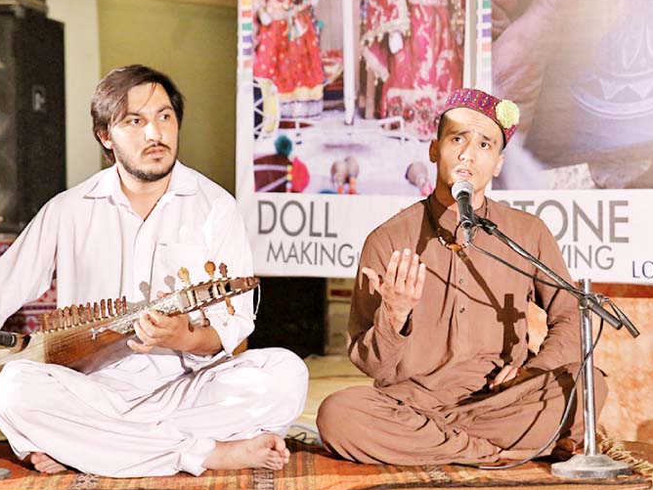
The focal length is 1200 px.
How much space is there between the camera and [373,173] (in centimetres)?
499

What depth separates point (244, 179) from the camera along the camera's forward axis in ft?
17.4

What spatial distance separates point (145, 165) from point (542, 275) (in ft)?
4.79

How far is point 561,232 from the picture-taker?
4603 mm

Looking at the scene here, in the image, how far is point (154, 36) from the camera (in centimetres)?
843

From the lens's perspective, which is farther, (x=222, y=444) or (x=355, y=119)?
(x=355, y=119)

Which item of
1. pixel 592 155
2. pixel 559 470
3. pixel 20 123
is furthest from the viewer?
pixel 20 123

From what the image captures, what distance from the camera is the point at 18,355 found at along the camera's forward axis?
13.4ft

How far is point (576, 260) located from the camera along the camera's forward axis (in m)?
4.58

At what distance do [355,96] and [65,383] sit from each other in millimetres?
1857

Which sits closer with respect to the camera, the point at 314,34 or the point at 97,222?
the point at 97,222

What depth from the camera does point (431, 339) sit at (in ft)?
13.8

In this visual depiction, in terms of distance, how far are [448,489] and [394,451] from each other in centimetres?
38

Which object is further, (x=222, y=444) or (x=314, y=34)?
(x=314, y=34)

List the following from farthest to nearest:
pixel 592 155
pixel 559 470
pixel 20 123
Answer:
pixel 20 123 > pixel 592 155 > pixel 559 470

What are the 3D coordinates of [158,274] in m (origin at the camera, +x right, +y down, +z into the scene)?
(-0.59, 0.10, 4.19)

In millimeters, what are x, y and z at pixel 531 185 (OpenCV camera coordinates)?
(804, -234, 4697)

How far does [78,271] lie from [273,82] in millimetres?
1410

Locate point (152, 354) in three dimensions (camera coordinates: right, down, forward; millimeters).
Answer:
(-617, 387, 4222)

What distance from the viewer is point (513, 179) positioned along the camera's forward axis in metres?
4.72

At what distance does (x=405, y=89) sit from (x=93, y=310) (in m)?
1.69

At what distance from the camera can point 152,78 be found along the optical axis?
4.26 meters

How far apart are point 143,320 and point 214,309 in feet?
1.32
